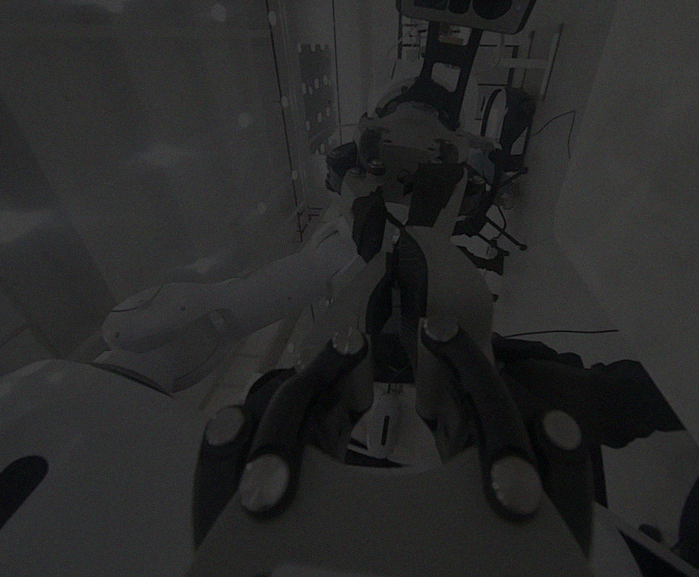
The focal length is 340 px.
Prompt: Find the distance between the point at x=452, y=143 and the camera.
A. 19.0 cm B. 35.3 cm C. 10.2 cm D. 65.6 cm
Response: A.

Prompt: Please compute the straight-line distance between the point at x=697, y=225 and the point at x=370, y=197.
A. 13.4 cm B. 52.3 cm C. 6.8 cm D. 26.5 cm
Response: D.

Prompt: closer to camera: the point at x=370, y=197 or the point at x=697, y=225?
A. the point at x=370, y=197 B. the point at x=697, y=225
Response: A.

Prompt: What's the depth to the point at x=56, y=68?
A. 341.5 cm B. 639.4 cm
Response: A.

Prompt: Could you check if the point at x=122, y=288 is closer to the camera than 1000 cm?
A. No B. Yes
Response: B.

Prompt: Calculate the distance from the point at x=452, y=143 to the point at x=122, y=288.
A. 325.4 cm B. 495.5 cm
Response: B.

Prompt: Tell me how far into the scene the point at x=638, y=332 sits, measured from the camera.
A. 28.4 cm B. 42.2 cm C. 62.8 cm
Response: A.

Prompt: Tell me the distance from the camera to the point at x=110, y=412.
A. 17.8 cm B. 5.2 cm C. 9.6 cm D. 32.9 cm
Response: D.

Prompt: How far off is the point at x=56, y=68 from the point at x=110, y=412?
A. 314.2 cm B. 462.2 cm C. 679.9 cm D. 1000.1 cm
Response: B.

